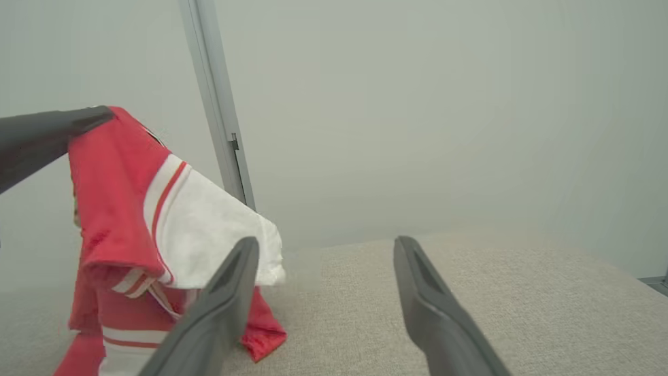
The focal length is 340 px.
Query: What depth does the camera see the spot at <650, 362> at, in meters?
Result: About 0.236 m.
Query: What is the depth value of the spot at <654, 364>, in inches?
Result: About 9.2 in.
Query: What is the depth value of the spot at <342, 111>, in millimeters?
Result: About 680 mm.
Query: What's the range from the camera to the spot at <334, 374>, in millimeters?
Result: About 243 mm.
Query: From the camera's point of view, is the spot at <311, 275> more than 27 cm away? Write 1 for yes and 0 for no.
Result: 1
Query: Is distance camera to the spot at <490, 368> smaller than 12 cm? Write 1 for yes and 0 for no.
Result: 1
